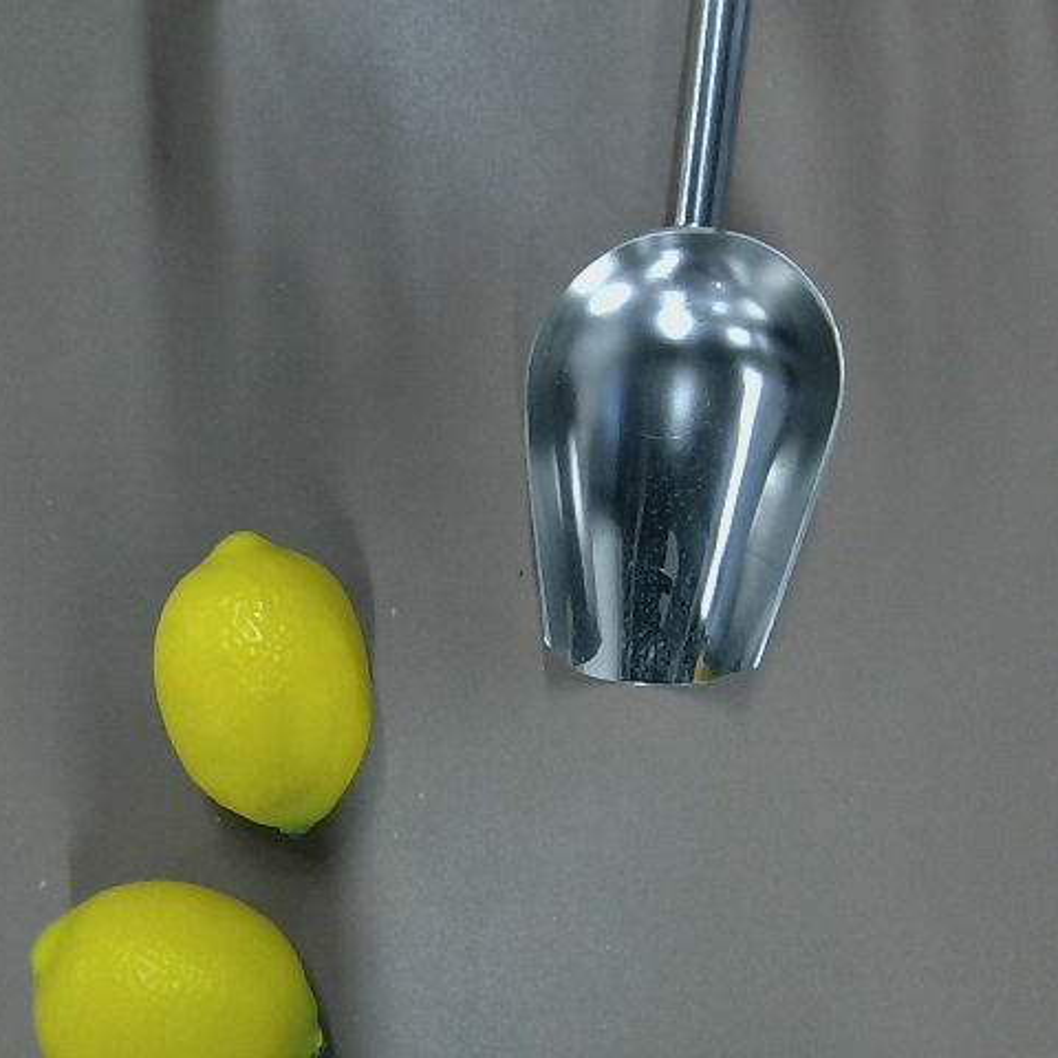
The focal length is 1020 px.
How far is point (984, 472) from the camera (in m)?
0.347
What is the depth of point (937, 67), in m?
0.351
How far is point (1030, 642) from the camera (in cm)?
34.5
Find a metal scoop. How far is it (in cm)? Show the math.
Position in the image: (684, 375)
Edges: (684, 82), (684, 682)
Span in the image = 682 - 82 = 600 px
Physical span ≈ 18.8 cm
Depth = focal length × physical span / span in the image = 1020 × 18.8 / 600 = 32.0 cm
